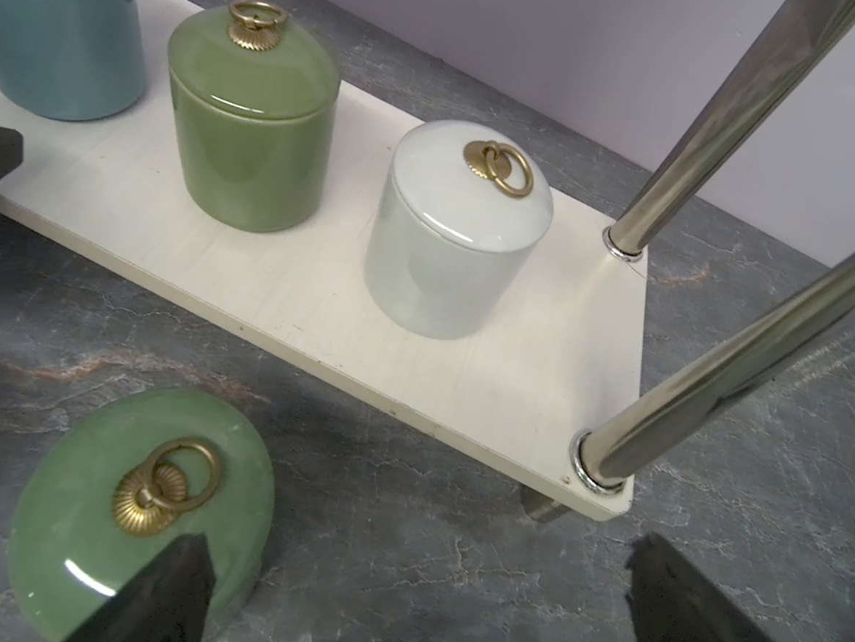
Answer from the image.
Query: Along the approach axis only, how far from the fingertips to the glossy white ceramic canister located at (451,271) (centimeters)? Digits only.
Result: 13.0
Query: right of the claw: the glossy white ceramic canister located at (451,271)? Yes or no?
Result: Yes
